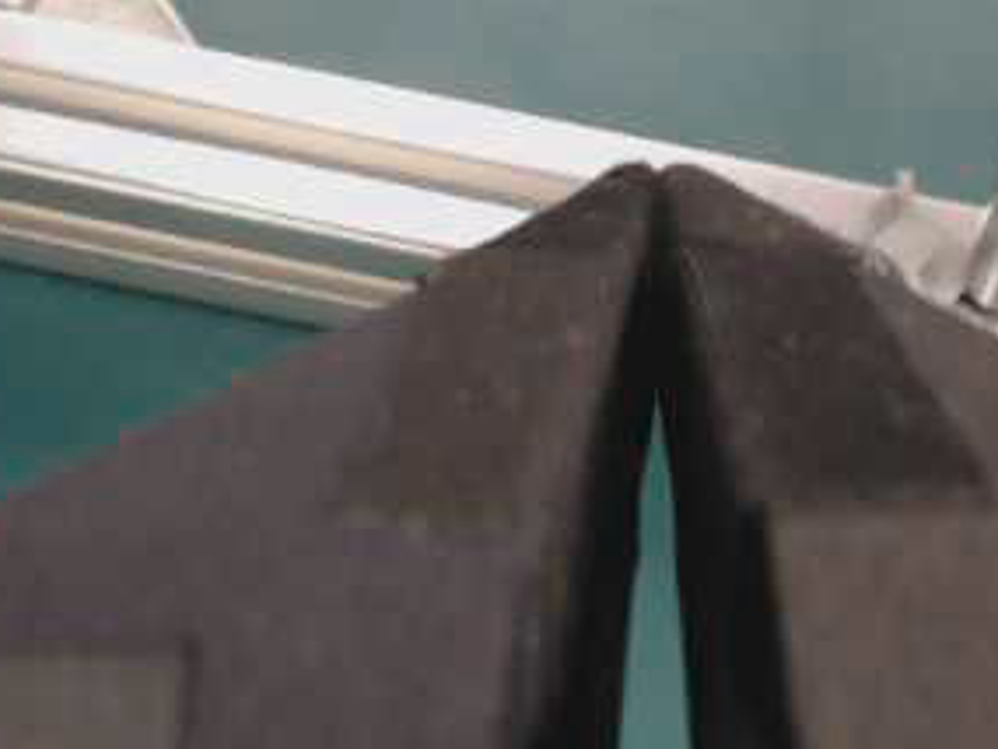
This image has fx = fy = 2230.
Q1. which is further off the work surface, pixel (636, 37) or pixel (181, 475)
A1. Pixel (181, 475)

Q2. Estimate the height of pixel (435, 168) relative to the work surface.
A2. 0.021 m

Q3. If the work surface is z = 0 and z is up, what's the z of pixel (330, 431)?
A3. 0.240 m

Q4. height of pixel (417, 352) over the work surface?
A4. 0.234 m

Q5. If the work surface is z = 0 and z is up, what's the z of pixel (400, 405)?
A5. 0.238 m

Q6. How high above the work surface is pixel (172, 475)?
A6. 0.242 m

